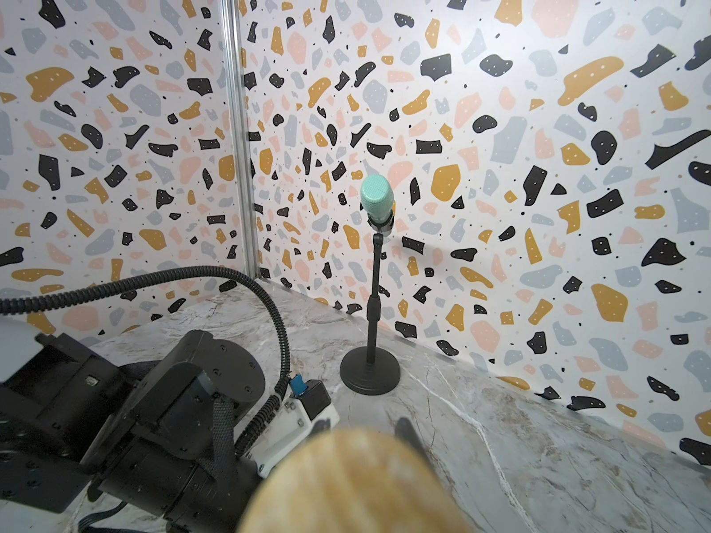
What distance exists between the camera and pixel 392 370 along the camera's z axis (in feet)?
1.837

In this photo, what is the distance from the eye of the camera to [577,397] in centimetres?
52.4

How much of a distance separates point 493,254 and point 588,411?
0.304 meters

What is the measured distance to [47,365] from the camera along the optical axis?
0.653 feet

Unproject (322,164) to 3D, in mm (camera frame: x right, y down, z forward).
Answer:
(-78, -229, 720)

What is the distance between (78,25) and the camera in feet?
1.841

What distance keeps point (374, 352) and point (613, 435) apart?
1.306 feet

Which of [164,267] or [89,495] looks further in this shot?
[164,267]

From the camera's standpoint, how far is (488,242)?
1.805 ft

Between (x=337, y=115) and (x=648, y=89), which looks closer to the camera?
(x=648, y=89)

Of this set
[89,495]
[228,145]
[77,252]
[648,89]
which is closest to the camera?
[89,495]

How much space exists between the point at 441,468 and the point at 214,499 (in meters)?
0.432

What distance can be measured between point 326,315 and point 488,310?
37.6 cm

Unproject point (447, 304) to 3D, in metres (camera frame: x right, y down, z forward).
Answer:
(0.197, 0.075, 0.630)

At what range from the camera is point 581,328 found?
0.497 m

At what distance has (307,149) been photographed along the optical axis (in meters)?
0.734

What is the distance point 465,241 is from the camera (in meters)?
0.575

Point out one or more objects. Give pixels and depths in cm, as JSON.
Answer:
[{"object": "green-headed microphone", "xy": [377, 197], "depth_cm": 37.9}]
